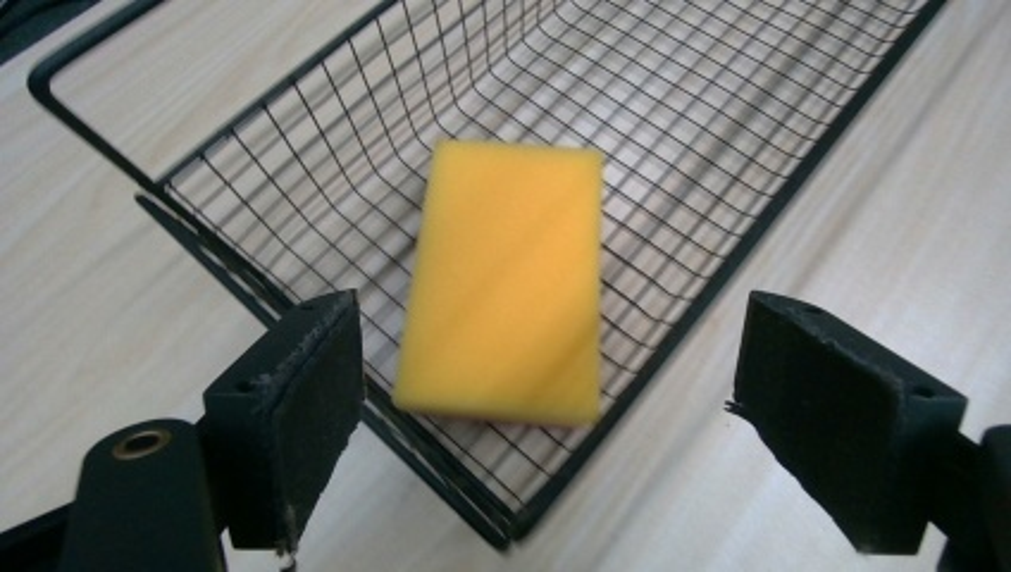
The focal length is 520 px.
**Before I do anything, I need to know how wide the sponge is. Report lengths in m. Number only.**
0.066

**What is the distance between the camera and the sponge, in m? Number only.**
0.184

